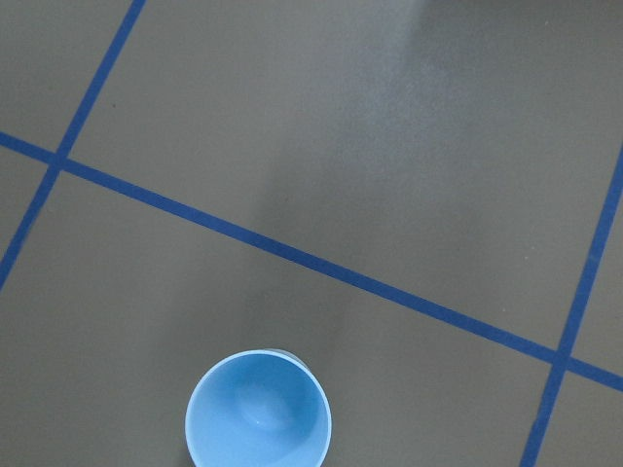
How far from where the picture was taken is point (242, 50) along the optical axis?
354 millimetres

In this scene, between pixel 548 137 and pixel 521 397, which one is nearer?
pixel 521 397

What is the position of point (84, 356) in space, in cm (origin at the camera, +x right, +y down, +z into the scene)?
(-16.5, 9.1, 32.5)

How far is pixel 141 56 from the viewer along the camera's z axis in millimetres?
354

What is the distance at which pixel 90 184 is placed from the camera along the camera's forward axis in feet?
1.120

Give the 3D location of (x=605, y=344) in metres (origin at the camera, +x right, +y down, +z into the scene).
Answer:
(0.212, 0.081, 0.322)

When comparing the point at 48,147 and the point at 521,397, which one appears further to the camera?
the point at 48,147

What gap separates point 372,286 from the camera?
329mm

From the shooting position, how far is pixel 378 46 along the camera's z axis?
352mm

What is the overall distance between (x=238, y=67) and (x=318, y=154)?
94mm

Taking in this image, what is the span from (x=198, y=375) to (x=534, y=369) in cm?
24.1

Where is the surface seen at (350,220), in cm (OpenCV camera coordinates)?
(2.9, -0.9, 33.5)

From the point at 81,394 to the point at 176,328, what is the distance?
0.269 feet

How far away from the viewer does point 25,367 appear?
325mm

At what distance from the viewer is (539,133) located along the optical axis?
0.342m

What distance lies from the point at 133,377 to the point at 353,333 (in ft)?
0.530

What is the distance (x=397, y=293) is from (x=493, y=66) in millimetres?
192

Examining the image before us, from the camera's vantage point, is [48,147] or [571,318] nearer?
[571,318]

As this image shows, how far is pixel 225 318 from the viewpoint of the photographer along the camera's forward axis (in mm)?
327

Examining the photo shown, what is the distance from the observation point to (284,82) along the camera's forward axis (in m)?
0.350

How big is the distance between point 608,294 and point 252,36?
0.332 meters
